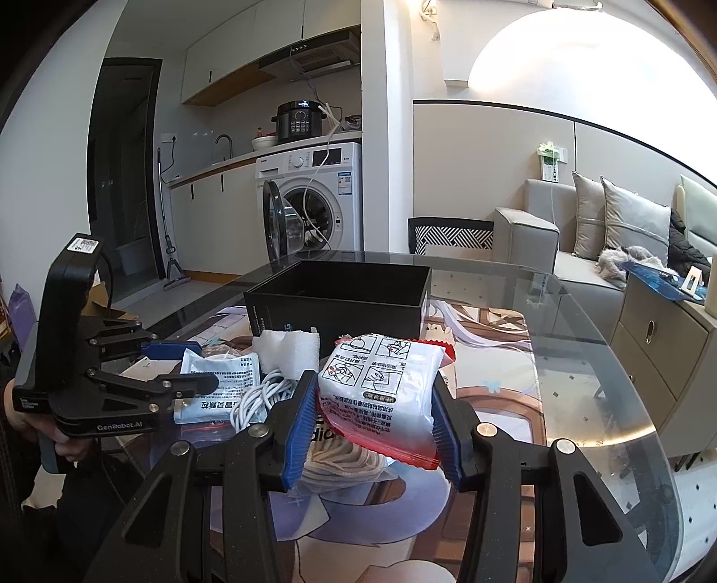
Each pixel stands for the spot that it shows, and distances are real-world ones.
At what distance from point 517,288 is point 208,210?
2.02m

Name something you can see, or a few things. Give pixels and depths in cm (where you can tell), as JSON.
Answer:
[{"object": "washing machine", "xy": [313, 197], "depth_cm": 125.6}, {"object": "glass table", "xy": [605, 358]}, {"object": "grey sofa", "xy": [529, 233], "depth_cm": 80.8}, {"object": "black multicooker", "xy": [299, 120], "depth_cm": 119.5}]

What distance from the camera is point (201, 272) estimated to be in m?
1.95

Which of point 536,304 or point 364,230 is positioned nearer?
point 536,304

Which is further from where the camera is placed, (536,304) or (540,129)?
(540,129)

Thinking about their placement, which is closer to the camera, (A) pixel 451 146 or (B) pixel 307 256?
(B) pixel 307 256

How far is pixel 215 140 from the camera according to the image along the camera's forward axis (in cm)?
188.8

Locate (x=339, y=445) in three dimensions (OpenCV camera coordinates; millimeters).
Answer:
(-18, 77, 144)

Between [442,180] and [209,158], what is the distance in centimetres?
211.6

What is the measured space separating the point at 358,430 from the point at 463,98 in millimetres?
1883

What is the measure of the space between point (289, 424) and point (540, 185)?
1.66m

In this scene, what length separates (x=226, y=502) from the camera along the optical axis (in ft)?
0.15

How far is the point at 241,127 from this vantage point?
1.78m

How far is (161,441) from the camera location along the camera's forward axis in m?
0.16

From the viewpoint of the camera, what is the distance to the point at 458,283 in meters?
0.50

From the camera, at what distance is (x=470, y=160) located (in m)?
1.41

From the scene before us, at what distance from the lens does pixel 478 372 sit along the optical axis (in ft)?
0.82

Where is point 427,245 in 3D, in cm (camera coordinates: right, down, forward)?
(35.6, -41.3, 170.3)
